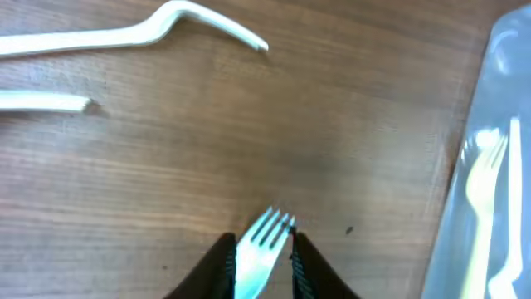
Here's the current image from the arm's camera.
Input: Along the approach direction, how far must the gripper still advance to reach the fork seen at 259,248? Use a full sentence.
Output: The axial distance from the jaws to the fork seen at 259,248 is 1.7 inches.
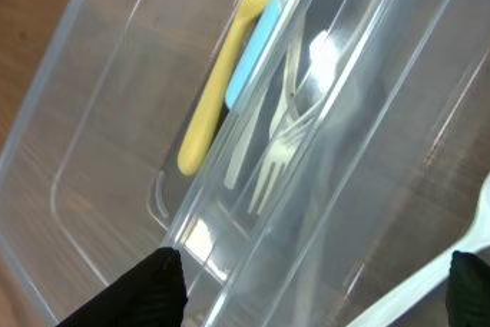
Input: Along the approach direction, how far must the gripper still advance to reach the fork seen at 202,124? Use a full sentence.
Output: The axial distance from the jaws to the fork seen at 202,124 is 7.3 inches.
